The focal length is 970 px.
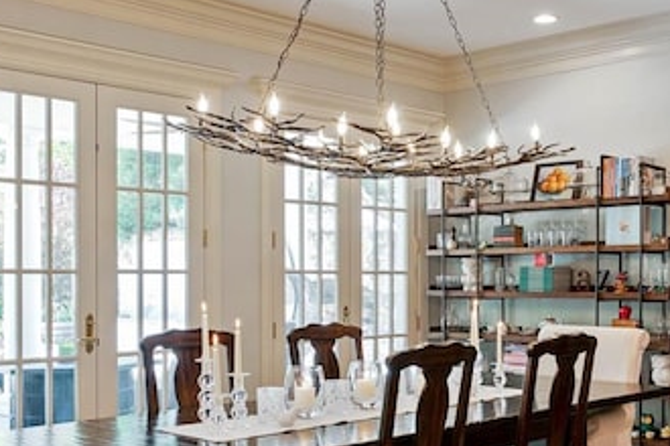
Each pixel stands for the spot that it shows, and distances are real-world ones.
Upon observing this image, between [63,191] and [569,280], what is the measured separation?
315 centimetres

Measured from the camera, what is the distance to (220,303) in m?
5.75

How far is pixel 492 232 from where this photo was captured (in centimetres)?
690

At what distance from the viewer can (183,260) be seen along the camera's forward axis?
563 cm

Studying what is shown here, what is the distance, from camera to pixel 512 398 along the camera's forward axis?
401 centimetres

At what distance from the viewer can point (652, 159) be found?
597 centimetres

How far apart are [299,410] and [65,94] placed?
8.41 feet

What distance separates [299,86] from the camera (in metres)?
6.31

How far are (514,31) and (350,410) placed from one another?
3519mm

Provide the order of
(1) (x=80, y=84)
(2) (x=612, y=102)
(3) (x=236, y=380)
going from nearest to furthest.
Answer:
(3) (x=236, y=380)
(1) (x=80, y=84)
(2) (x=612, y=102)

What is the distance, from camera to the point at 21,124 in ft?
16.4

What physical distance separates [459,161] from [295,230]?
8.52ft

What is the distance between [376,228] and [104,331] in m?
2.26

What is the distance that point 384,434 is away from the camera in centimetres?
287

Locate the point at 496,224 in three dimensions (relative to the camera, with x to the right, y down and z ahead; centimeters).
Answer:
(117, 1, 694)

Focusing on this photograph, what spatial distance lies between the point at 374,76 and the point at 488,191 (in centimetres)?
113

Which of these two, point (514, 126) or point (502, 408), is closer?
point (502, 408)

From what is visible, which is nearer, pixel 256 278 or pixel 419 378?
pixel 419 378

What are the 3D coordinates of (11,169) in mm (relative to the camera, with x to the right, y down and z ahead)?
(-1616, -267, 4963)

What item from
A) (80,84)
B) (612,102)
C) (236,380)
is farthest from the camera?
(612,102)

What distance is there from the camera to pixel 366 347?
21.8 feet

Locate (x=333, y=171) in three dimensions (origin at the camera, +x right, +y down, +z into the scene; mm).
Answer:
(-2, -203, 3831)

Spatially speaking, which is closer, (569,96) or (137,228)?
(137,228)
